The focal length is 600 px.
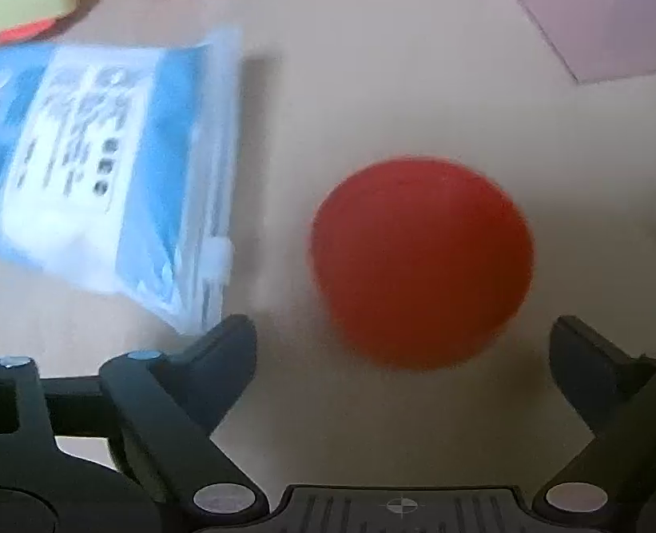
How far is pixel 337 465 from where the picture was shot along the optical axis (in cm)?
15.4

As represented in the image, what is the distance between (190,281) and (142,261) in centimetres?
1.4

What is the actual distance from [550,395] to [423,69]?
13.2 cm

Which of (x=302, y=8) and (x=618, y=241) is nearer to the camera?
(x=618, y=241)

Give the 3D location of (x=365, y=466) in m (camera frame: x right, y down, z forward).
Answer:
(0.009, 0.054, 0.153)

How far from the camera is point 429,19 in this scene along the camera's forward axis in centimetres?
23.4

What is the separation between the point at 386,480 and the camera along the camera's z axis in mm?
151

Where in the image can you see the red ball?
(421,261)

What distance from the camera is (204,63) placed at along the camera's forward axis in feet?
0.574

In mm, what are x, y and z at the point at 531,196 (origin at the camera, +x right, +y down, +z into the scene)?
(69, -23, 191)

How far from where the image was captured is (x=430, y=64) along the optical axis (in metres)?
0.221

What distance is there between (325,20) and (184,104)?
101mm

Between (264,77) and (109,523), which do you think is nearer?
(109,523)

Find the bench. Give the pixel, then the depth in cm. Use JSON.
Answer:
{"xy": [398, 69], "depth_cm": 22.0}

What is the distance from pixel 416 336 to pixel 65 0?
0.690ft

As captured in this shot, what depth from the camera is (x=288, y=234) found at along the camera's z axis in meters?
0.188

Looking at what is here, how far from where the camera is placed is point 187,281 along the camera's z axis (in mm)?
149

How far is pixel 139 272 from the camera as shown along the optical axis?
5.60 inches
